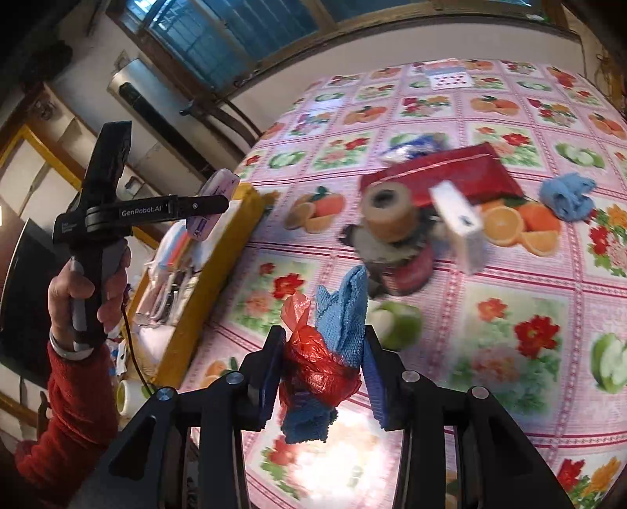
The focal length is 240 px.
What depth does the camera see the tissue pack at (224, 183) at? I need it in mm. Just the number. 232
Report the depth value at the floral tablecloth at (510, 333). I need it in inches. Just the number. 5.3
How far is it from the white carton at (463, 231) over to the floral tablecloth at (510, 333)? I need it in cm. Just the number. 8.9
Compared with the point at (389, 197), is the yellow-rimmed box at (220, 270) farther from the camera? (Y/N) Y
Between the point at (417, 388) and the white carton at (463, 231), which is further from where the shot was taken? white carton at (463, 231)
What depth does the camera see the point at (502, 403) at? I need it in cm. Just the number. 11.2
